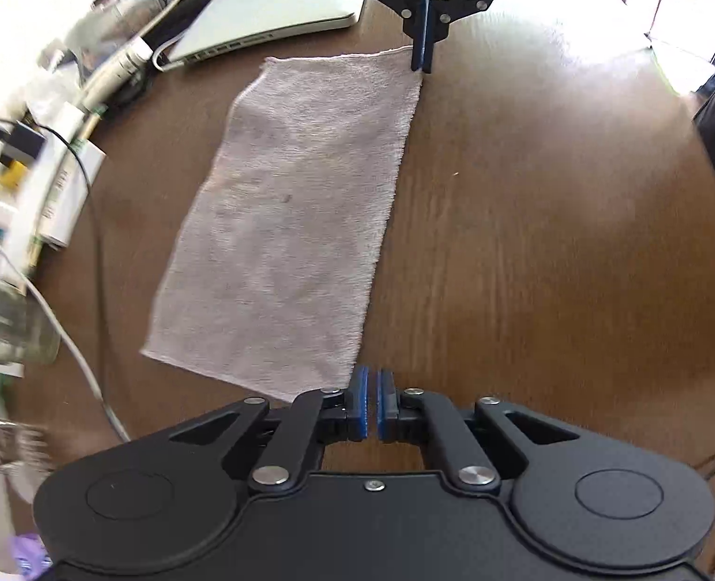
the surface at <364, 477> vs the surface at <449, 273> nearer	The surface at <364, 477>.
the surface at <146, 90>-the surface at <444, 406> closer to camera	The surface at <444, 406>.
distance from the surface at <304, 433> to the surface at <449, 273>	0.124 m.
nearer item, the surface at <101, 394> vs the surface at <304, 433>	The surface at <304, 433>.
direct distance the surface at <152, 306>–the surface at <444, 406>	0.214 m.
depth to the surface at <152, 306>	0.220 m.
